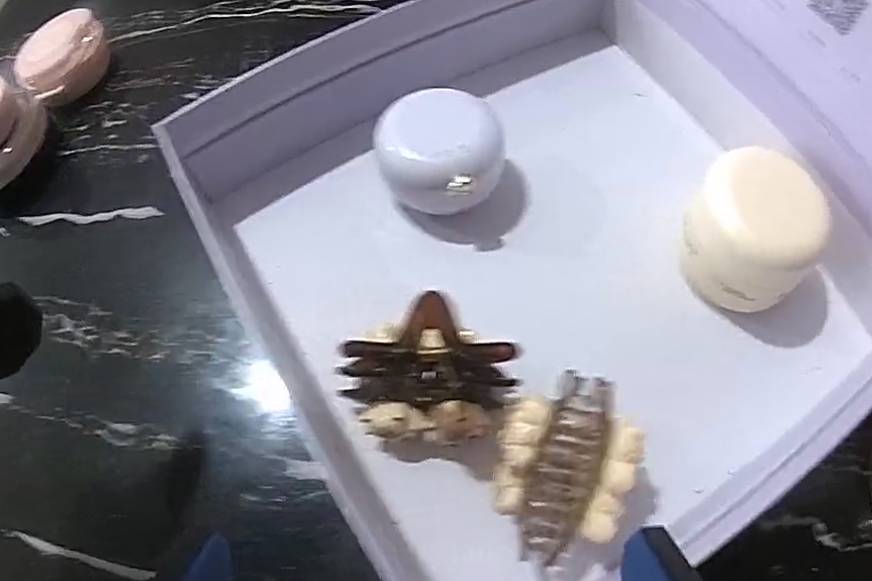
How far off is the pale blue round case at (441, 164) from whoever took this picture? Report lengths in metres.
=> Around 0.222 metres
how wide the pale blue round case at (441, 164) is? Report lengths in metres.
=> Around 0.051 metres
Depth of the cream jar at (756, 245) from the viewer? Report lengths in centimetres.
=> Around 19.2 centimetres
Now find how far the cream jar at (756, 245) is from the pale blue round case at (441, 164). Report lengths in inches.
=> Around 4.6 inches
